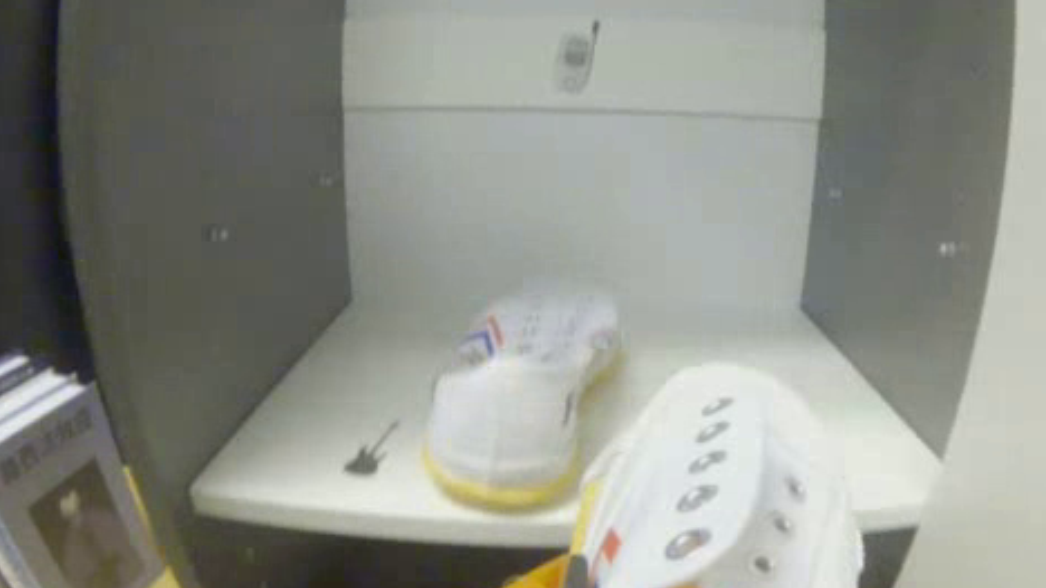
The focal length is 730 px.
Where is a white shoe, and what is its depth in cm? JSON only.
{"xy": [499, 434], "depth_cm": 26.8}
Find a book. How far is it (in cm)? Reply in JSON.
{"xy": [43, 484], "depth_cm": 42.6}
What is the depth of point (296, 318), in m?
0.41
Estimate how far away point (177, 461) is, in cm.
26.5
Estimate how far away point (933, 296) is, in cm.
33.2
